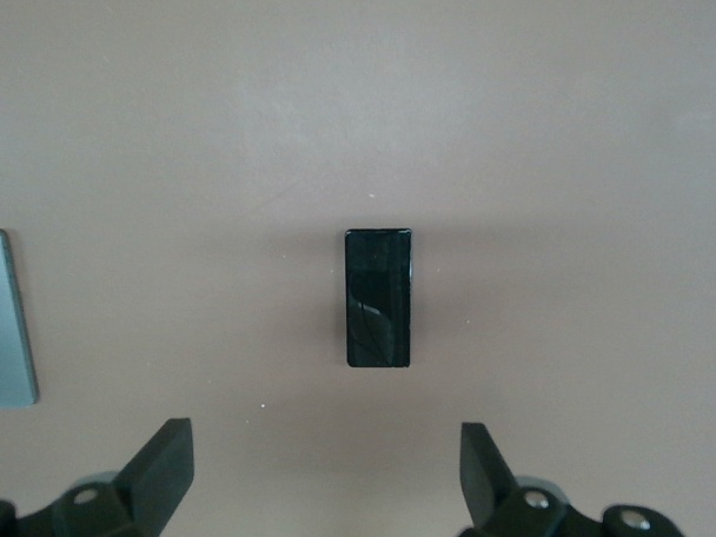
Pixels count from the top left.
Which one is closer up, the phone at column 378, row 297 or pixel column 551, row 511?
Pixel column 551, row 511

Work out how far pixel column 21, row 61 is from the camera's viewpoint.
46.6 cm

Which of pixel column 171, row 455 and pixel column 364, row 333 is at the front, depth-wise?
Pixel column 171, row 455

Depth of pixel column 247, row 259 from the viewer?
50.6 cm

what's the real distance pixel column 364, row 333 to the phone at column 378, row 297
4.6 cm

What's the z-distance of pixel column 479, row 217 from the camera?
49.2 cm

